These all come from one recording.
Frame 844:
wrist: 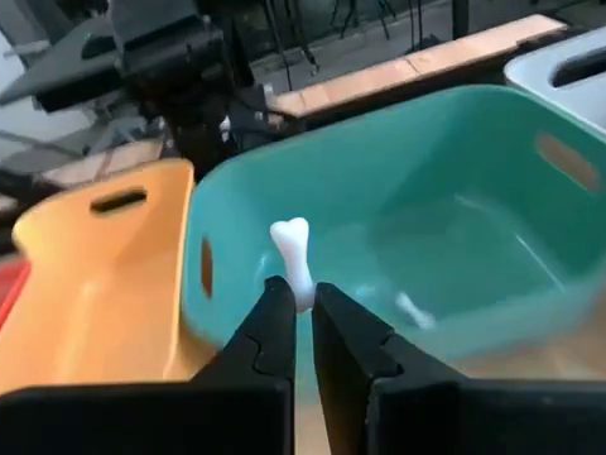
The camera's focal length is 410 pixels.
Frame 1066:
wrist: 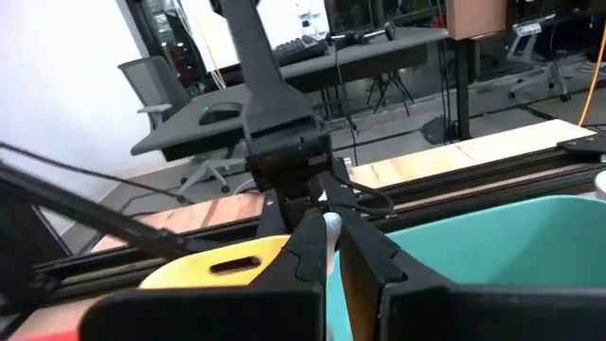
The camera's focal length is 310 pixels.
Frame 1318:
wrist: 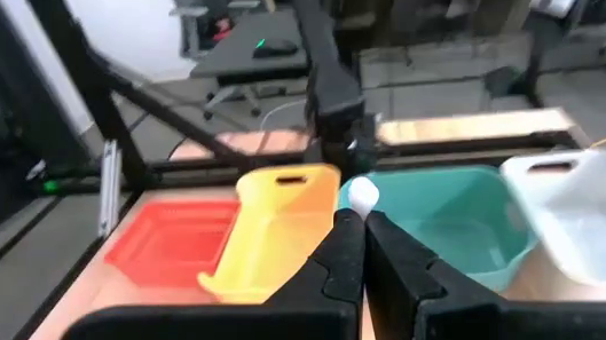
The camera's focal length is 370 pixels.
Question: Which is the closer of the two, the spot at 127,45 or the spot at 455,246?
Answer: Pretty sure it's the spot at 455,246.

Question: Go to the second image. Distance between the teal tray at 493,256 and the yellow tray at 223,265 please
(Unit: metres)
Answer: They're about 0.217 m apart.

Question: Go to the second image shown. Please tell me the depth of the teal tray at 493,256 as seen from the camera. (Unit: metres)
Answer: Roughly 0.228 m.

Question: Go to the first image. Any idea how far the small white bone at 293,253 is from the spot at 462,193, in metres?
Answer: roughly 0.210 m

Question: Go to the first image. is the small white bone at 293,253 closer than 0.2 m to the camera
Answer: yes

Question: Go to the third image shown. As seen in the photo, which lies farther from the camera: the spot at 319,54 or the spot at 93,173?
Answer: The spot at 93,173 is more distant.

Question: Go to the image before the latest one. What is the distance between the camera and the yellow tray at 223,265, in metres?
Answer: Estimated at 0.269 m.

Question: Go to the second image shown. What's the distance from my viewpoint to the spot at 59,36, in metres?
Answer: The depth is 2.480 m.

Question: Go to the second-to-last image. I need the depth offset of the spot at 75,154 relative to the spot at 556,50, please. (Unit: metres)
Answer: About 0.789 m further away.

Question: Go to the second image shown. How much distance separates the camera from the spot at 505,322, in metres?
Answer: It's 0.035 m away.

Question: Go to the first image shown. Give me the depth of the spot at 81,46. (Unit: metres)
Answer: Maybe 0.831 m.

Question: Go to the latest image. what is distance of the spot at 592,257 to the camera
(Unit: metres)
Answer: Estimated at 0.404 m.

